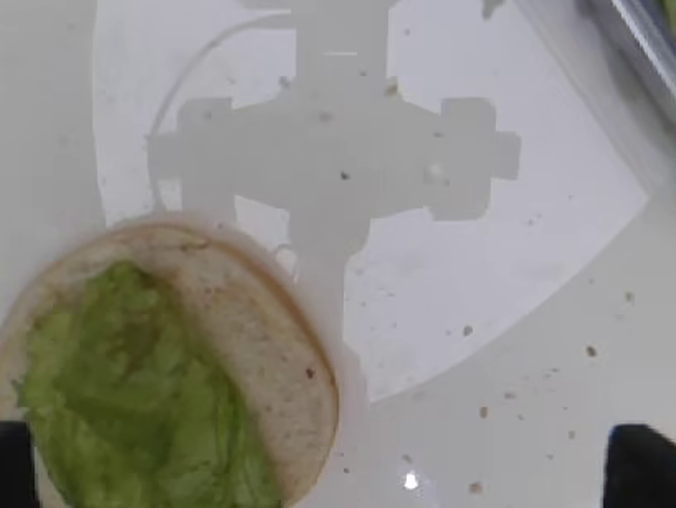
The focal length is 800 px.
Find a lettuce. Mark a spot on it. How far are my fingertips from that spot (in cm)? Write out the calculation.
Where the fingertips would meet: at (320, 486), depth ≈ 11.9 cm
Lettuce: at (146, 436), depth ≈ 19.7 cm
Ahead = object depth - fingertip depth = 19.7 - 11.9 = 7.8 cm
Right of the fingertips ≈ -4.3 cm
Down from the fingertips ≈ 0.9 cm
Straight-line distance = √(ahead² + right² + down²) = √(7.8² + (-4.3)² + 0.9²) = 9.0 cm
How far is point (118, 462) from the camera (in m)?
0.200
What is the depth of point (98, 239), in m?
0.206
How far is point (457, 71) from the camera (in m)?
0.192
